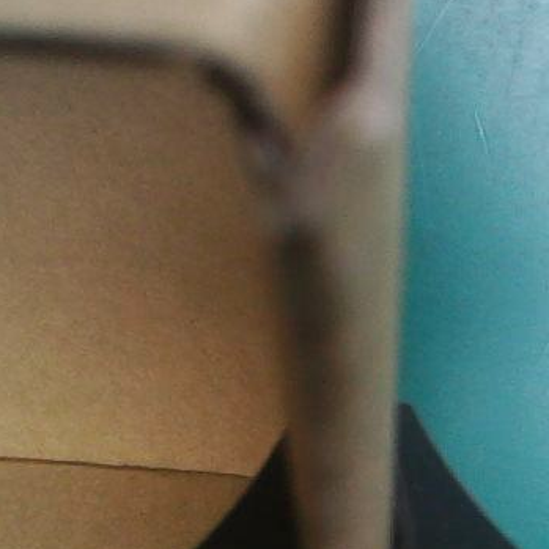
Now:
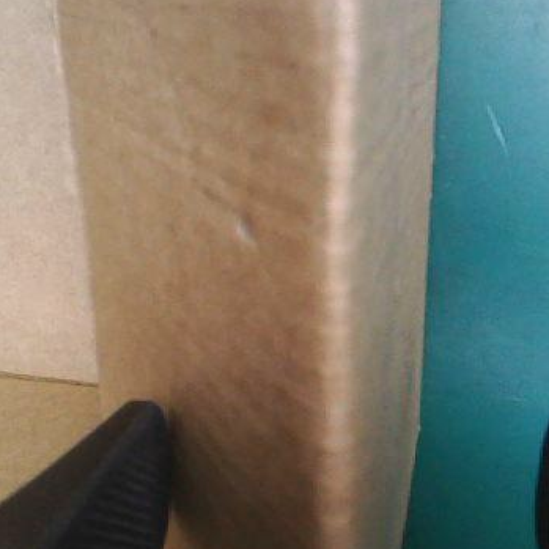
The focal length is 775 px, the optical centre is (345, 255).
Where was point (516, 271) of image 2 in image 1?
[487, 239]
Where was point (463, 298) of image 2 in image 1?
[445, 258]
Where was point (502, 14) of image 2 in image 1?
[491, 46]
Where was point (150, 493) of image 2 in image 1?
on the gripper
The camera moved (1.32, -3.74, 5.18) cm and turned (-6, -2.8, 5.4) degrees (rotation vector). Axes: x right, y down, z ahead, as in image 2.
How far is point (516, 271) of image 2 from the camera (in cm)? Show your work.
Same point in image 1: (487, 239)
Lens distortion: small
Corrected for the turn = (487, 239) rotated by (6, 2.8, -5.4) degrees = (522, 141)
Shift in y = 141 - 271 = -130 px
Pixels from centre = 141 - 255 = -114 px
Depth = (focal length * move down - pixels from centre * move ahead) / shift = (775 * (-3.74) - (-114) * 5.18) / (-130) = (-2898.5 - (-590.52)) / (-130) = -2307.98 / (-130) = 17.8 cm
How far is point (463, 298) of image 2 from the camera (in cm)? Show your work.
Same point in image 1: (445, 258)
Lens distortion: small
Corrected for the turn = (445, 258) rotated by (6, 2.8, -5.4) degrees = (480, 165)
Shift in y = 165 - 298 = -133 px
Pixels from centre = 165 - 255 = -90 px
Depth = (focal length * move down - pixels from centre * move ahead) / shift = (775 * (-3.74) - (-90) * 5.18) / (-133) = (-2898.5 - (-466.2)) / (-133) = -2432.3 / (-133) = 18.3 cm
